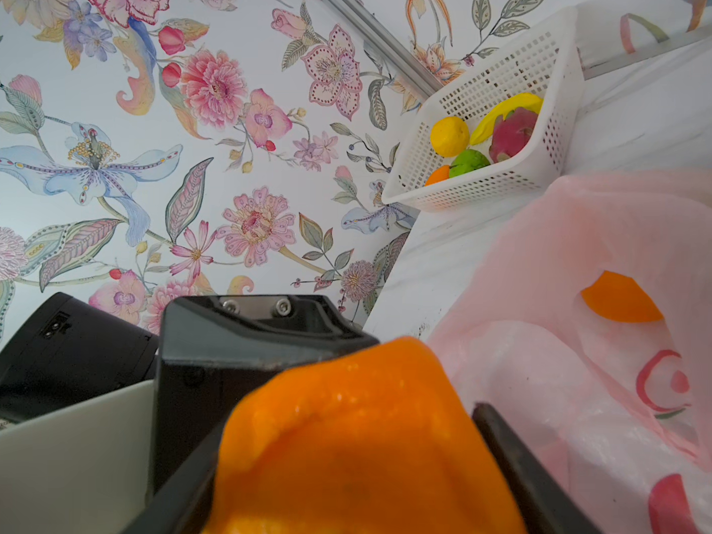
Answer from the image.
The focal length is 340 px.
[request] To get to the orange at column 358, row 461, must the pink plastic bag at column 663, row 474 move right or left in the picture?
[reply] left
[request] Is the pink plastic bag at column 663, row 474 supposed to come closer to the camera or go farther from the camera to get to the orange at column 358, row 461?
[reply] closer
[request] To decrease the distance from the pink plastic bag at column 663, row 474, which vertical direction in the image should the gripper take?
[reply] down
